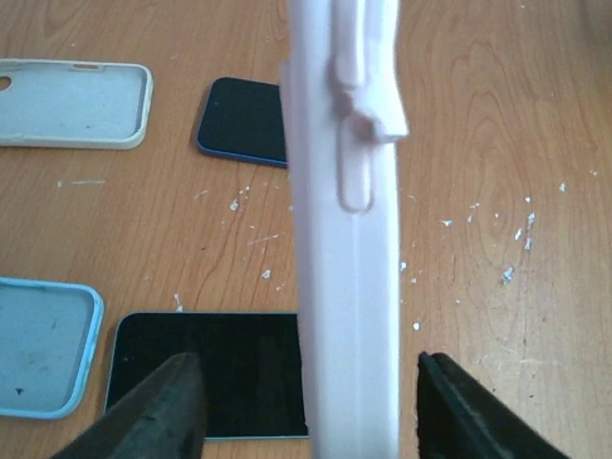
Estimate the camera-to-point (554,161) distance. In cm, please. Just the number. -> 38.1
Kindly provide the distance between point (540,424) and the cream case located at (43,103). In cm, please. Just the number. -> 40.6
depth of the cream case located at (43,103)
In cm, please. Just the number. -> 36.6
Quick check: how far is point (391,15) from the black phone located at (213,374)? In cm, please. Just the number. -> 26.7
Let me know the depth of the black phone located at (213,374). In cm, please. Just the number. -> 28.8
